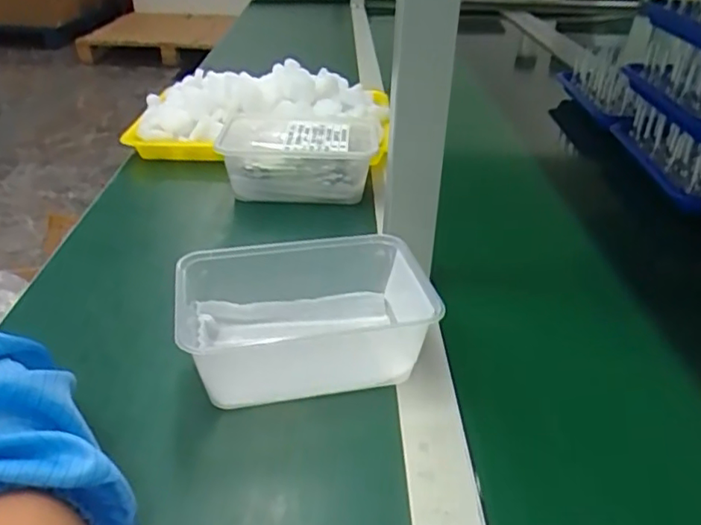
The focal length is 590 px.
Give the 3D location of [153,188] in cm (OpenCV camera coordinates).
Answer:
(-22.5, -8.5, 67.8)

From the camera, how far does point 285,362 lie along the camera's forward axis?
36.6cm

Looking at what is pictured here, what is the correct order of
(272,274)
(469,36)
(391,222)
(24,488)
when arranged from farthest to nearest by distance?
1. (469,36)
2. (391,222)
3. (272,274)
4. (24,488)

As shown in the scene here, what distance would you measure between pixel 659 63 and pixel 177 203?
60.7 cm

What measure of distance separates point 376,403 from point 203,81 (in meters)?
0.53

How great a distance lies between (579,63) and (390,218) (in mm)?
694

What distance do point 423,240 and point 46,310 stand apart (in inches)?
12.41

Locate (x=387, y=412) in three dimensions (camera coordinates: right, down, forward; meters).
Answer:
(0.024, 0.099, 0.392)

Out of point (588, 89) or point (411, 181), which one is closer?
point (411, 181)

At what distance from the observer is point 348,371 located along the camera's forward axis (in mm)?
387

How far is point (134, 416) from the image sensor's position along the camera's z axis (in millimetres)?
385

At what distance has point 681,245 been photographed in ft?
2.29

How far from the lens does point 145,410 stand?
391 millimetres

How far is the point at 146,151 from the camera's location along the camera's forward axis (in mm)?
707

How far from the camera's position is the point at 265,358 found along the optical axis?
1.180ft

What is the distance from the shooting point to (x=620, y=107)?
0.89m

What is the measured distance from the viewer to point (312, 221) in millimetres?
635

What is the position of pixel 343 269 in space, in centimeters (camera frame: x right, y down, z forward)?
(-0.6, 0.6, 46.1)

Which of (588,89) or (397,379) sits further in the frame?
(588,89)

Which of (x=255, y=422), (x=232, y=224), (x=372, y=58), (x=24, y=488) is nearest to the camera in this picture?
(x=24, y=488)

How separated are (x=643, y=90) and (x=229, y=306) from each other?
2.112ft

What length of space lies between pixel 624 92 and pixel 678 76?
0.14 m
